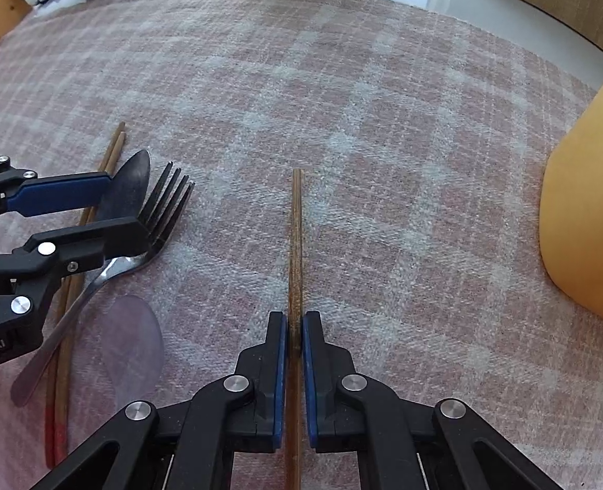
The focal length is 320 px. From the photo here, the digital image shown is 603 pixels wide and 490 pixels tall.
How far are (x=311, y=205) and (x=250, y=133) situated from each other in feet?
0.172

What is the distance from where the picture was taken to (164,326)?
0.133 m

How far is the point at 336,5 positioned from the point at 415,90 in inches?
3.83

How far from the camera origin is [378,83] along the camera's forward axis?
0.160 m

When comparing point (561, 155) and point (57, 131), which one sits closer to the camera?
point (561, 155)

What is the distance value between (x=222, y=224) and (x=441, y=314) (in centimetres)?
10.7

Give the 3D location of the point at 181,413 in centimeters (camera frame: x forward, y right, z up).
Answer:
(7.0, -3.1, -4.4)

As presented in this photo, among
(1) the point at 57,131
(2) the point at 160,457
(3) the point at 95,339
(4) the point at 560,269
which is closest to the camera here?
(2) the point at 160,457

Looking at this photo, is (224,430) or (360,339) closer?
(224,430)

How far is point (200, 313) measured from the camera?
0.440ft

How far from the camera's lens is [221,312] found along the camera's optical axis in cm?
13.4

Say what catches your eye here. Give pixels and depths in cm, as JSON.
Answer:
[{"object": "single chopstick", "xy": [296, 231], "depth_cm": 13.9}, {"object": "fork", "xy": [160, 215], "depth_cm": 14.2}]

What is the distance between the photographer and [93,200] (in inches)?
5.50

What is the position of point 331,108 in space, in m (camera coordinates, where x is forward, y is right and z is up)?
(0.157, 0.016, 0.072)

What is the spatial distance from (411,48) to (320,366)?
0.622ft

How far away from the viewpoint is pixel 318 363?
0.288 feet

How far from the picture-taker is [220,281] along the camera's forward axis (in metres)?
0.137

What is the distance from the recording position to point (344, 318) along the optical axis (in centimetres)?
12.9
